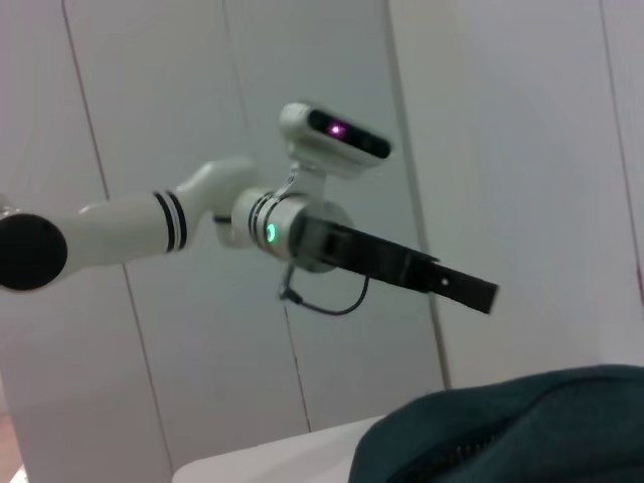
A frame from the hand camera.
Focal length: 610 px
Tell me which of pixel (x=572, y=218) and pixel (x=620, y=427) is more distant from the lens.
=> pixel (x=572, y=218)
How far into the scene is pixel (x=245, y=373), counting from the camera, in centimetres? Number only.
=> 158
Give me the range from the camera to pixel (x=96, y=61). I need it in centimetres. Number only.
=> 141
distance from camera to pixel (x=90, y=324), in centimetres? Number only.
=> 154
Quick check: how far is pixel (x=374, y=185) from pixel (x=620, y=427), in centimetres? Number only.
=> 123
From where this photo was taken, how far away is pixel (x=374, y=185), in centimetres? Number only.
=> 149
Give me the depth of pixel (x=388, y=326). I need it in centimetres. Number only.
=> 157
